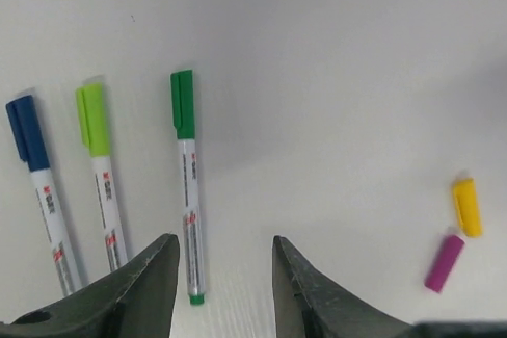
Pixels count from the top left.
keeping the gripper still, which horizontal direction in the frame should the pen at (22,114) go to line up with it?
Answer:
Right.
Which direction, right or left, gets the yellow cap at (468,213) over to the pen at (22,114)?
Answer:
Left.
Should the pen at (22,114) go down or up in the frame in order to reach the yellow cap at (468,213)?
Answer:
Down.
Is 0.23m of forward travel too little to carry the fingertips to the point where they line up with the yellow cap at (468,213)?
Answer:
Nope.
